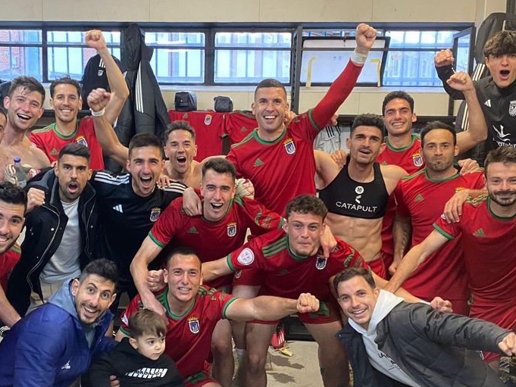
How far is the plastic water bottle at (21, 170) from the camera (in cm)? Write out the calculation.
Edges: (19, 157), (22, 187)
Real size ≈ 16.5 cm
Apparent size = √((22 - 19)² + (187 - 157)²) = 30 px
Focal length ≈ 580 px
Depth = focal length × real size / apparent size = 580 × 16.5 / 30 = 319.0 cm
